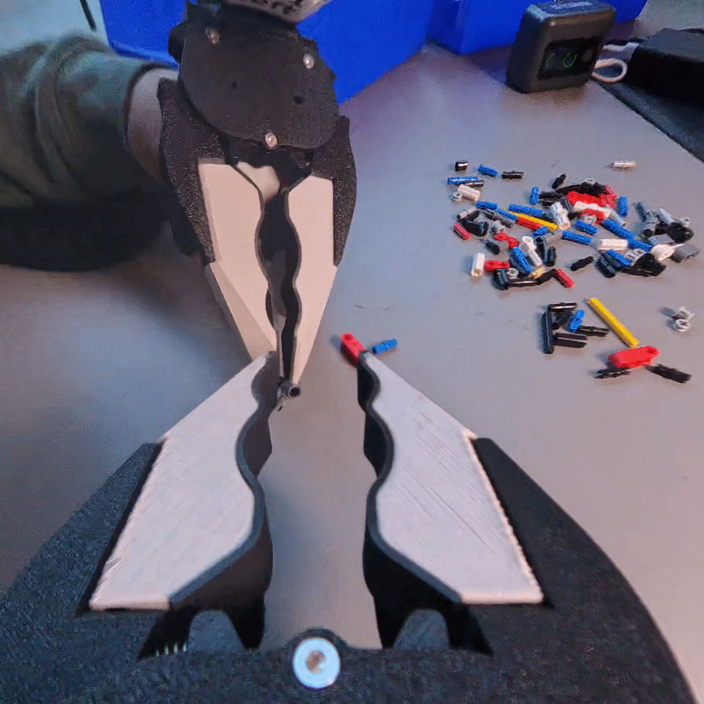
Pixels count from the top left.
Input: Between the red beam seen at column 632, row 356 and the grey connector seen at column 290, row 392, which is at greater depth? Use a full sentence.
Output: Between the red beam seen at column 632, row 356 and the grey connector seen at column 290, row 392, the more distant from the lens is the red beam.
Input: please estimate depth for the yellow axle seen at column 611, row 322
Round it. Use a full sentence.
Output: Looking through the camera, the yellow axle seen at column 611, row 322 is about 0.26 m away.
Input: Given the spot at pixel column 220, row 684 and the spot at pixel column 686, row 137, return the one farther from the camera. Use a full sentence.
Output: Comparing the spot at pixel column 220, row 684 with the spot at pixel column 686, row 137, the object at greater depth is the spot at pixel column 686, row 137.
